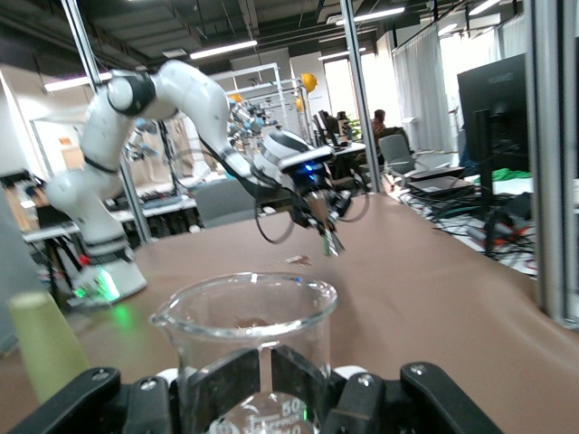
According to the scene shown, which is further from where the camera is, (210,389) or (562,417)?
(562,417)

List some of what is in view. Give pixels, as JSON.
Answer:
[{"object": "glass cup", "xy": [250, 334]}]

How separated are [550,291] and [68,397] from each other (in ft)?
2.18

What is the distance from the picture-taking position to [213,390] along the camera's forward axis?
3.79 inches

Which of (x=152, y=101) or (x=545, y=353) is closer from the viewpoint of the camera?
(x=545, y=353)

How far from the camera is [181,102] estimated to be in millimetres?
807

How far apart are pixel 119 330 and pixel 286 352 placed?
90.2 centimetres

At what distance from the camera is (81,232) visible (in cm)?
99.0

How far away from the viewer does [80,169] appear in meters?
0.93

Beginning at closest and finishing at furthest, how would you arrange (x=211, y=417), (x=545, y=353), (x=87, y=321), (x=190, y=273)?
1. (x=211, y=417)
2. (x=545, y=353)
3. (x=87, y=321)
4. (x=190, y=273)

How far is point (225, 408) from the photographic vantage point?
0.309 ft

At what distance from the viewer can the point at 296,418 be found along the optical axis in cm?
9.1

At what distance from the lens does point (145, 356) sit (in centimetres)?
72.1

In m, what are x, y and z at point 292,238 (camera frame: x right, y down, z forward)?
(0.004, 0.073, 1.296)

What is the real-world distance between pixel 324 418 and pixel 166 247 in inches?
62.60

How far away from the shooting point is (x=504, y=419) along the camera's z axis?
41.7 centimetres

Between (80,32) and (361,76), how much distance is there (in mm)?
1237

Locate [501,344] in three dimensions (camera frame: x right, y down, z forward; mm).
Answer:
(326, 195, 539)
